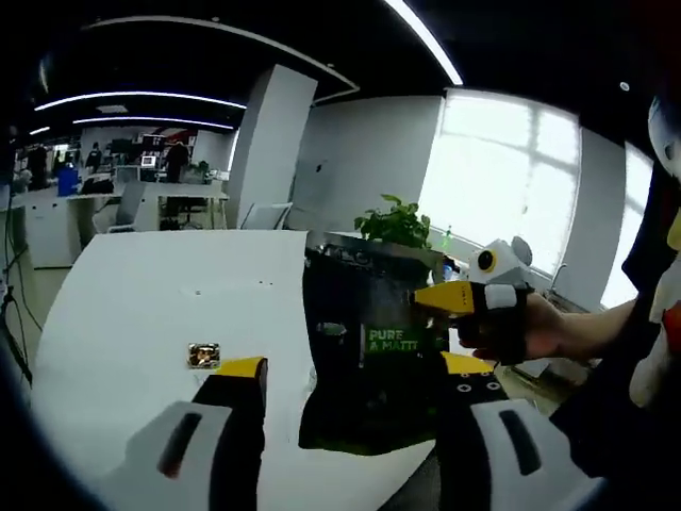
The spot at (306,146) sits 3.588m from the camera.
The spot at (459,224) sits 2.250m from the camera.
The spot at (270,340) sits 0.432m from the camera.
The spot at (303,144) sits 3.640m from the camera.
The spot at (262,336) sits 0.433m from the camera.
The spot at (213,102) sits 3.567m from the camera.
